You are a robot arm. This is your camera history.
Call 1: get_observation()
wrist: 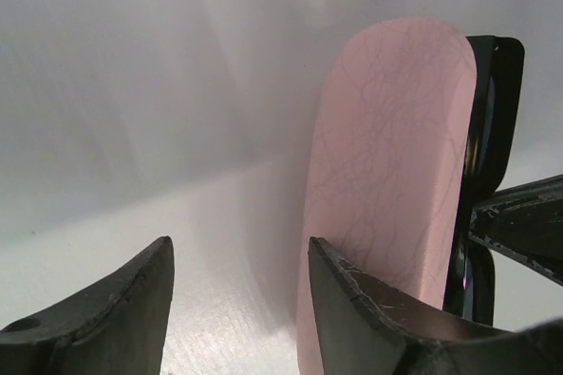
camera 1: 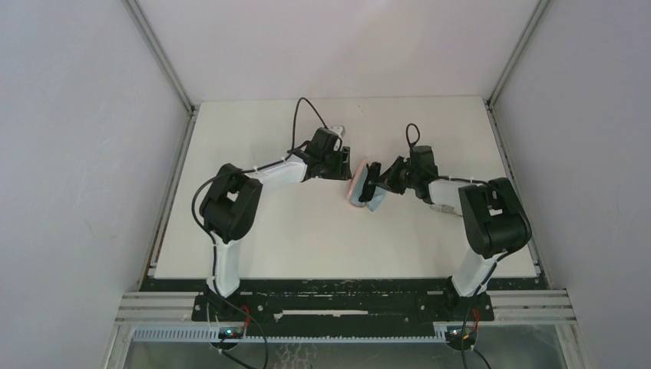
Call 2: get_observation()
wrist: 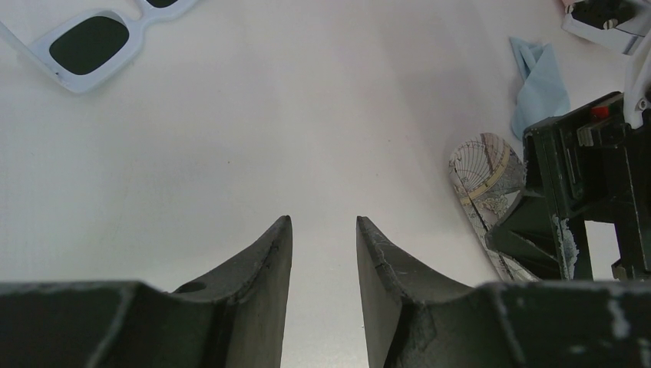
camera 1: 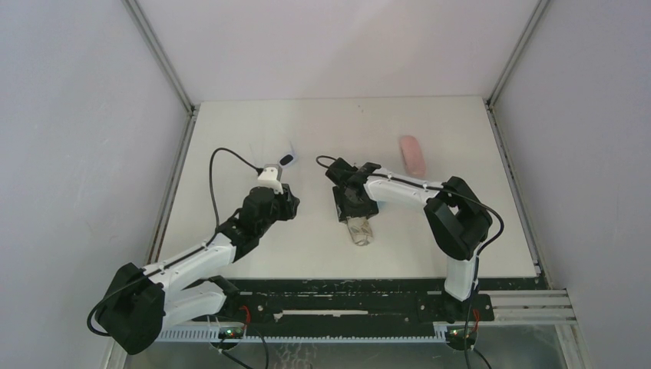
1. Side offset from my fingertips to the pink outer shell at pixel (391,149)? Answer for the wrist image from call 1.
It comes to 4.6 cm to the right.
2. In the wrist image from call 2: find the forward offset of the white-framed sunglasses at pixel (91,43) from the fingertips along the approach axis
Looks like 13.7 cm.
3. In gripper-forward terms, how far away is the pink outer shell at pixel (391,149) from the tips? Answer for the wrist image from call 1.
Approx. 0.9 cm.
